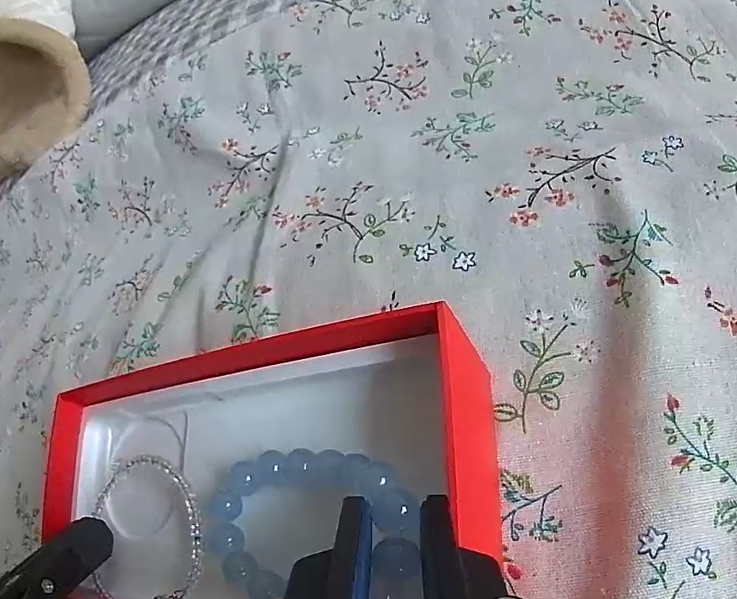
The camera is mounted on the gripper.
**Question:** Estimate how far from the lens pixel (532, 330) is.
A: 19.1 centimeters
B: 9.9 centimeters
**Answer:** A: 19.1 centimeters

**Question:** Estimate how far from the lens pixel (143, 279) is.
A: 33.8 centimeters
B: 18.8 centimeters
**Answer:** A: 33.8 centimeters

**Question:** Estimate how far from the lens pixel (66, 506) is.
A: 70.9 centimeters
B: 36.9 centimeters
C: 19.2 centimeters
**Answer:** C: 19.2 centimeters

**Question:** Estimate how far from the lens pixel (526, 307) is.
A: 9.4 centimeters
B: 19.6 centimeters
**Answer:** B: 19.6 centimeters

**Question:** Estimate how far from the lens pixel (661, 334) is.
A: 10.8 centimeters
B: 16.4 centimeters
**Answer:** B: 16.4 centimeters

**Question:** Estimate how far from the lens pixel (111, 289) is.
A: 145.7 centimeters
B: 17.2 centimeters
C: 71.5 centimeters
D: 35.1 centimeters
**Answer:** D: 35.1 centimeters

